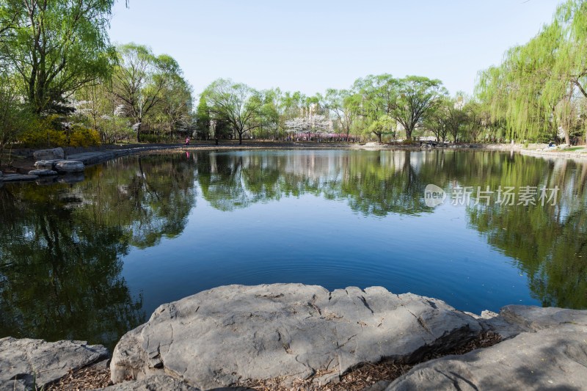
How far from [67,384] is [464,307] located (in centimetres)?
468

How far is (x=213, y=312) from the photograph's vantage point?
143 inches

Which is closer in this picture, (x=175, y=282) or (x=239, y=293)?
(x=239, y=293)

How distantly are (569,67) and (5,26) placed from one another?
3426 cm

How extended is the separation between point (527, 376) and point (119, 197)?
41.2ft

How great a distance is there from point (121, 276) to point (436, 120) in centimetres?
6910

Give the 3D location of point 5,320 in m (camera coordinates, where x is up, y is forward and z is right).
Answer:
(-1.56, 4.40, -3.61)

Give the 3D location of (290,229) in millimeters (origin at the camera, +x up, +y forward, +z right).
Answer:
(-819, 8523, -80)

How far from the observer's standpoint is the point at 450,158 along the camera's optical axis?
106 feet

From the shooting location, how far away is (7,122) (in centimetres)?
1578

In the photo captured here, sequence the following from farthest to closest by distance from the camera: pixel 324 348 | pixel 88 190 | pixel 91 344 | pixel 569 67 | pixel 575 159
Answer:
pixel 575 159
pixel 569 67
pixel 88 190
pixel 91 344
pixel 324 348

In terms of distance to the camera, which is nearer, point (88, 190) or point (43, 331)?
point (43, 331)

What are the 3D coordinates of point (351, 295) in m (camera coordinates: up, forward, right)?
(-1.18, 4.14, 0.69)

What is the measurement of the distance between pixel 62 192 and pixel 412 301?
13704 mm

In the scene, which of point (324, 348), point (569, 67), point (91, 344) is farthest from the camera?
point (569, 67)

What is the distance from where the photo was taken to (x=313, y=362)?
2887mm

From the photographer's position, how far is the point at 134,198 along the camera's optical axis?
12164 mm

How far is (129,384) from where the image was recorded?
258 cm

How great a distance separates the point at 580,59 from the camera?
918 inches

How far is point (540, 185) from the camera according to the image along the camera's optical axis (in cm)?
1497

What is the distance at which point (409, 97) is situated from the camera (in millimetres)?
57344

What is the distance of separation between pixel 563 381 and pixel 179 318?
3216 mm
